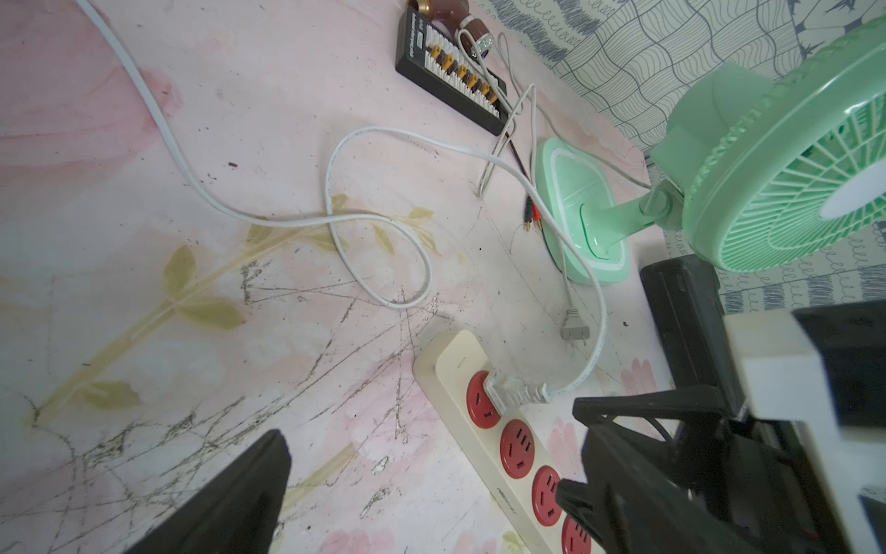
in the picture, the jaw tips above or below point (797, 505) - above
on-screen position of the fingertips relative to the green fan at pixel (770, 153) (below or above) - below
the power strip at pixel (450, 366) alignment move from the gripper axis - right: 0.9 centimetres; down: 6.6 centimetres
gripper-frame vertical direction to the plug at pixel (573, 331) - down
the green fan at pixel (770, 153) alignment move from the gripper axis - right: 24.0 centimetres; up: 5.7 centimetres
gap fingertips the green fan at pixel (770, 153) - 30.1 centimetres
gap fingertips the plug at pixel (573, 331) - 30.3 centimetres
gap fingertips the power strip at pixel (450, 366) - 12.2 centimetres
